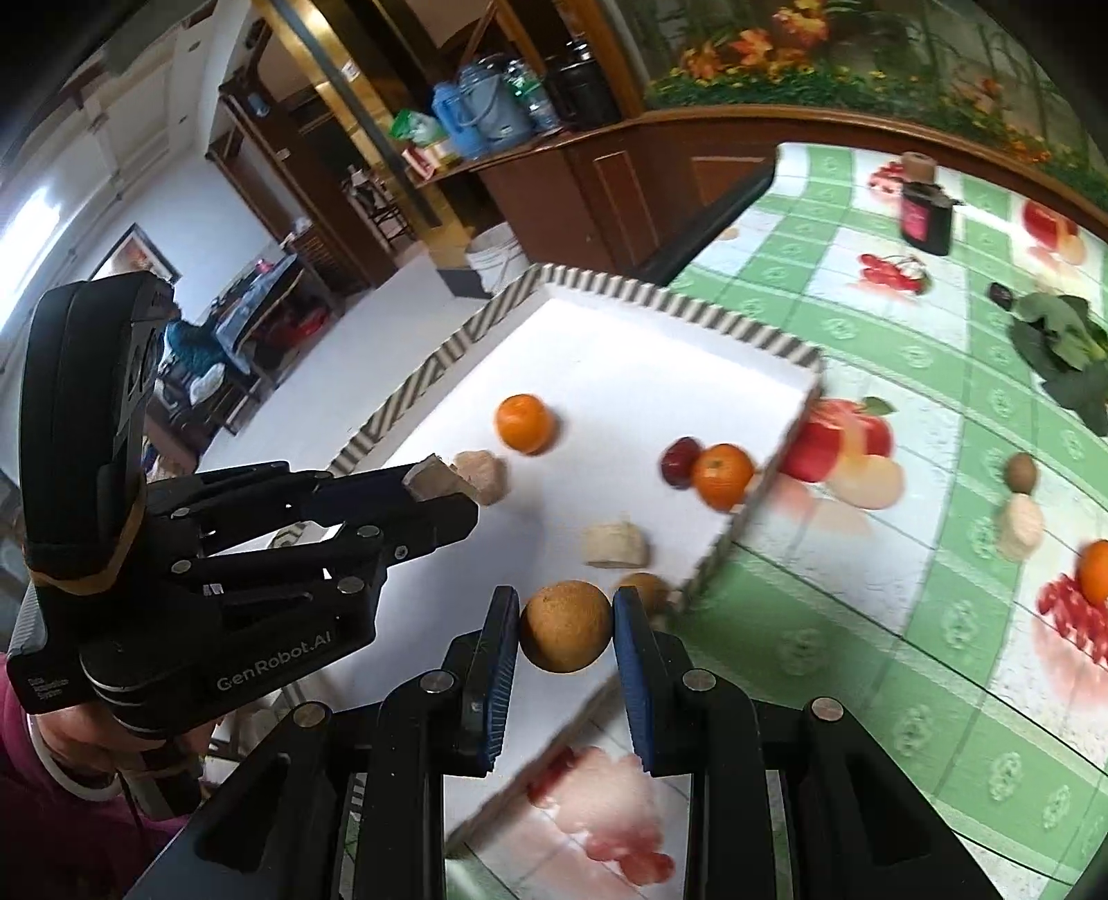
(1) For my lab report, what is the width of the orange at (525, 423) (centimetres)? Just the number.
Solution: 3.6
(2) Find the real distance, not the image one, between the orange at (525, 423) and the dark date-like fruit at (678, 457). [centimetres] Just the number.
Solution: 8.6
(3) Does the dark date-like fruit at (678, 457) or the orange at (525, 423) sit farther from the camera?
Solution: orange
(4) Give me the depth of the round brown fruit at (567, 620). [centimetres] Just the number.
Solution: 10.9
